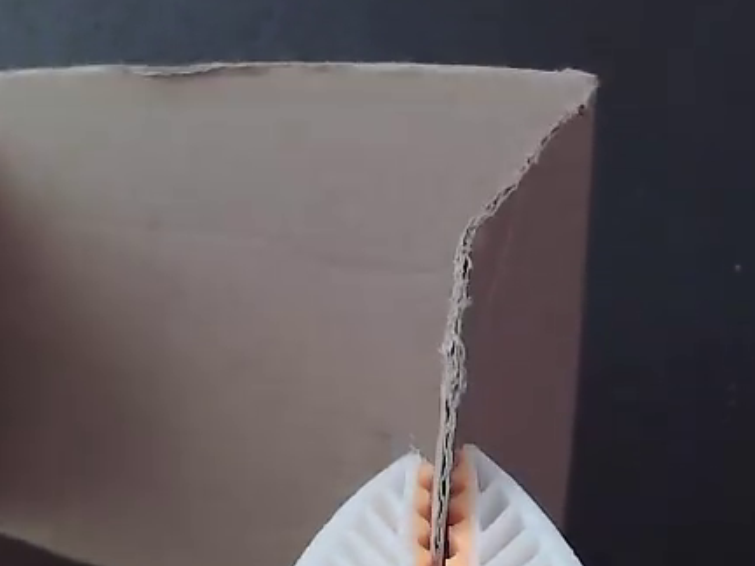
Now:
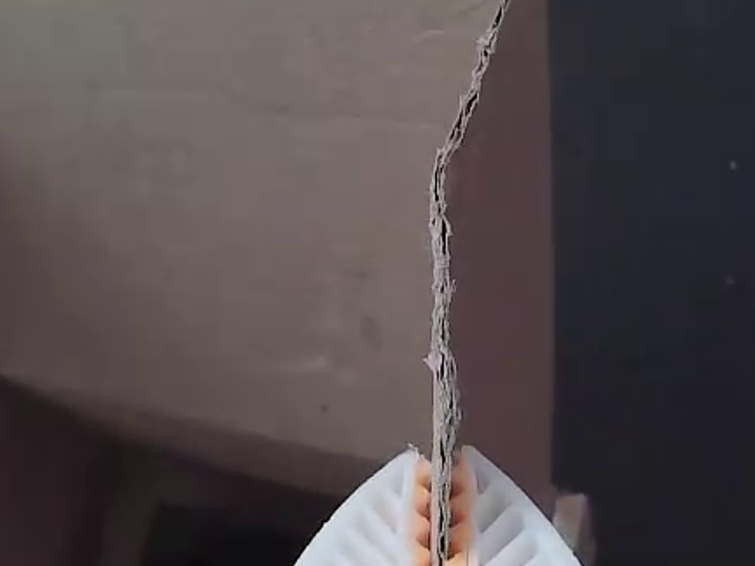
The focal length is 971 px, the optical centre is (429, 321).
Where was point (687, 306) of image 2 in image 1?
[690, 425]
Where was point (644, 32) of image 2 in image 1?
[643, 117]
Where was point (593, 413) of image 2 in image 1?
[593, 540]
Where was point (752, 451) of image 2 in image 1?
out of view
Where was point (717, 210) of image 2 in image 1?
[721, 318]
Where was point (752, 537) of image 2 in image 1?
out of view
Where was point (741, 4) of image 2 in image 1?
[746, 80]
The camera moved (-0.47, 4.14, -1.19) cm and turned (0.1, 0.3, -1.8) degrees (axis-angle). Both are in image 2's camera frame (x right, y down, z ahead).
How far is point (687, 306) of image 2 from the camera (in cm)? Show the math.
Match in image 1: (690, 425)
Lens distortion: too large to triangulate
Estimated depth ≈ 31.1 cm
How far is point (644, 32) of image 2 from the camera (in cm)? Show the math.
Match in image 1: (643, 117)
Lens distortion: too large to triangulate
Estimated depth ≈ 36.1 cm
